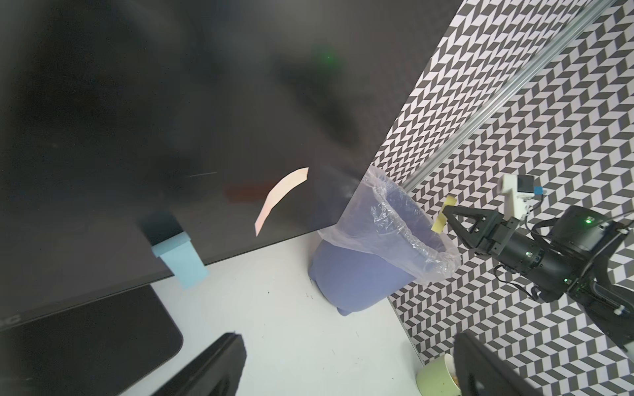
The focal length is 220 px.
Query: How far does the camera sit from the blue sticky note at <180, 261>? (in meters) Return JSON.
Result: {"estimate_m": 0.160}
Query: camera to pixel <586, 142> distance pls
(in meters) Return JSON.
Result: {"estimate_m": 0.576}
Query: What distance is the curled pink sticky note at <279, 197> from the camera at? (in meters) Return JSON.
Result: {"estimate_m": 0.220}
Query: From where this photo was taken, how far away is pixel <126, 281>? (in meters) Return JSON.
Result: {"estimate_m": 0.148}
